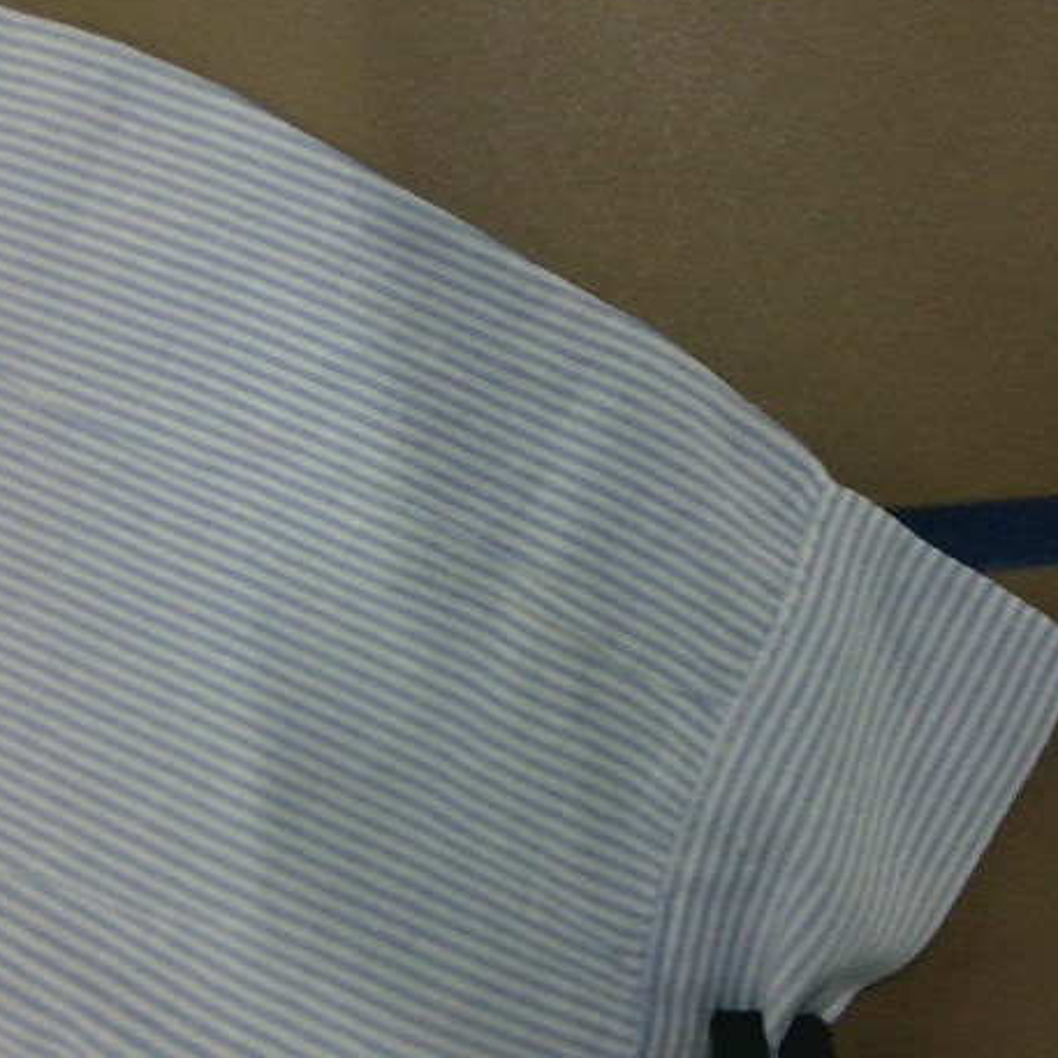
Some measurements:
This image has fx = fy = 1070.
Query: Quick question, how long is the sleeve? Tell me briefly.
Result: The longest side of the sleeve is approximately 69 mm.
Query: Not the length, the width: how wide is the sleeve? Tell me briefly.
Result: For the sleeve, the width is 40 mm.
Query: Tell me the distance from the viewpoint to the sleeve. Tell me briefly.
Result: From the viewpoint of this photo, the sleeve is 152 mm away.
